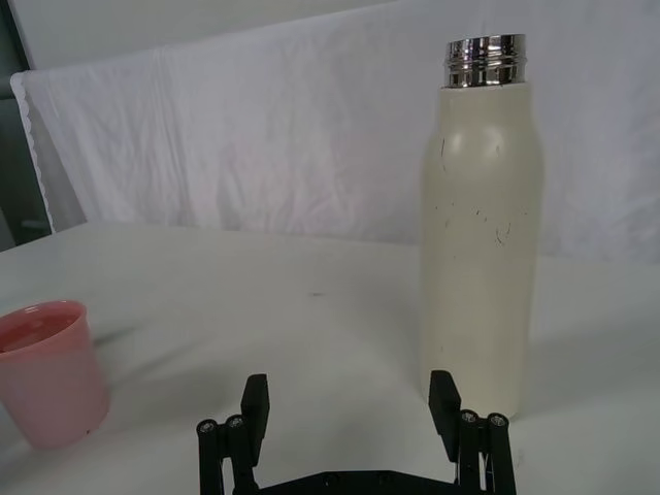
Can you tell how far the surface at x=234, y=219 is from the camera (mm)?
797 millimetres.

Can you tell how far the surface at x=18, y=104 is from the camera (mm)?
938 millimetres.

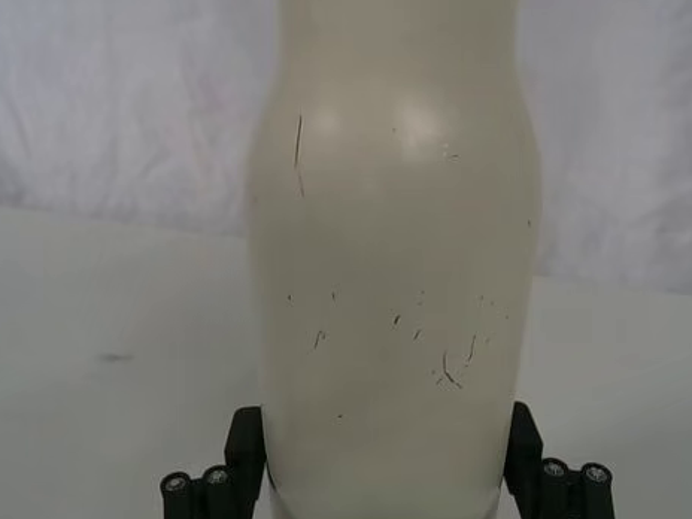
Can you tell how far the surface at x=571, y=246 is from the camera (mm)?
467 millimetres.

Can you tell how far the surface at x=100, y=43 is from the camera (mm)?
529 millimetres.

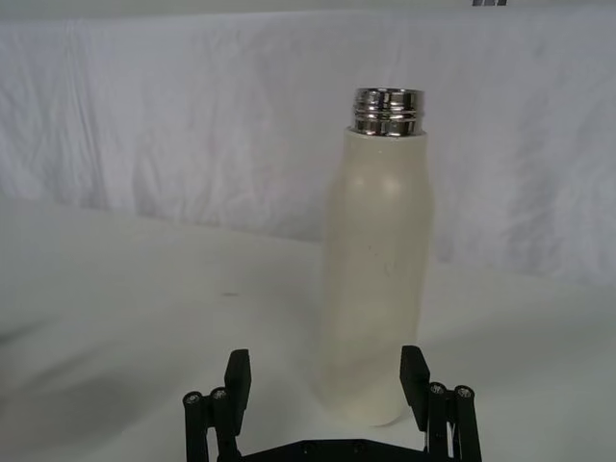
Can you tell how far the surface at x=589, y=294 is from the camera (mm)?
460 millimetres.

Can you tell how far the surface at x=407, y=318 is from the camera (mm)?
243 millimetres.

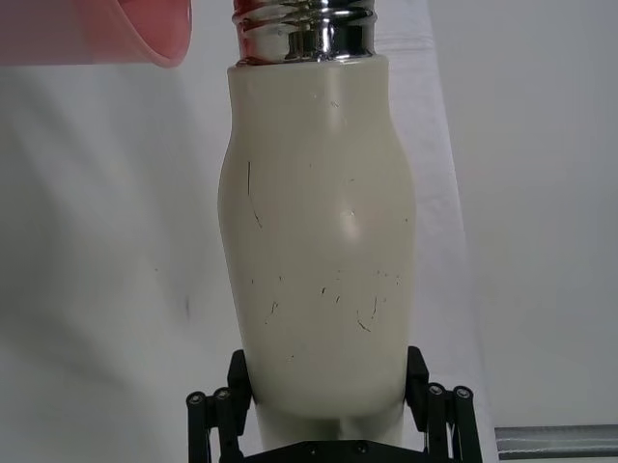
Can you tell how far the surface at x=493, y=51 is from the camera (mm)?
656 millimetres.

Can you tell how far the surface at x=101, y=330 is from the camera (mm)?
193 millimetres.

